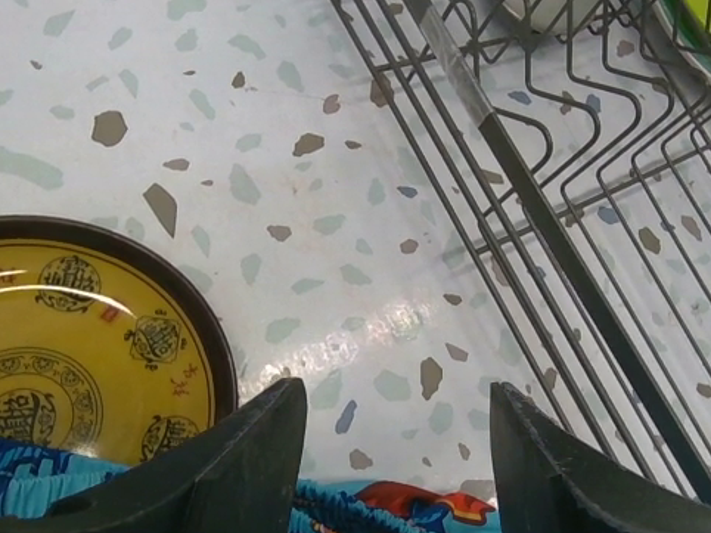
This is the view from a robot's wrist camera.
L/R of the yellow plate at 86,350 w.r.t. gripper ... Left
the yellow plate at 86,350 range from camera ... 0.229 m
